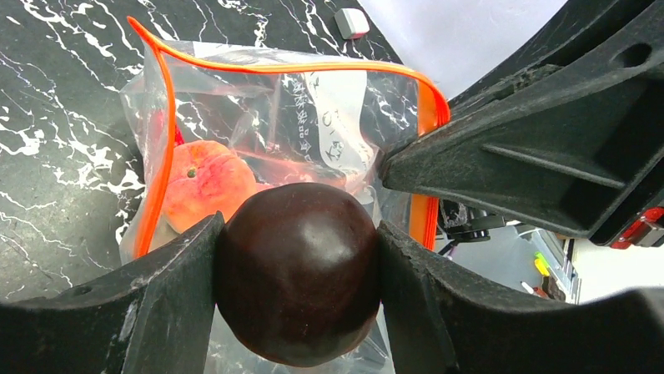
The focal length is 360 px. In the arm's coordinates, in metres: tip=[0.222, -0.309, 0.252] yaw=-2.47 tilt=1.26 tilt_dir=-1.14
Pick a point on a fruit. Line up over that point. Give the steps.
Fruit: pixel (296, 253)
Going straight down, the gripper lands at: (299, 227)
Offset right in the image ~ -0.020 m
Offset up in the image ~ -0.014 m
Image right, in the arm's axes = (cos(yaw), sin(yaw)) = (cos(-2.47), sin(-2.47)) = (-0.783, -0.622)
Image up, in the arm's axes = (-sin(yaw), cos(yaw)) = (0.622, -0.783)
Move = offset right * image right + offset up * image up = -0.020 * (-0.783, -0.622) + (-0.014) * (0.622, -0.783) = (0.007, 0.023) m
New position = tip + move = (0.222, -0.309) + (0.007, 0.023) = (0.229, -0.286) m
Distance to move = sqrt(0.007**2 + 0.023**2) = 0.024 m
Already lined up (within 0.02 m)? 0.024 >= 0.02, so no
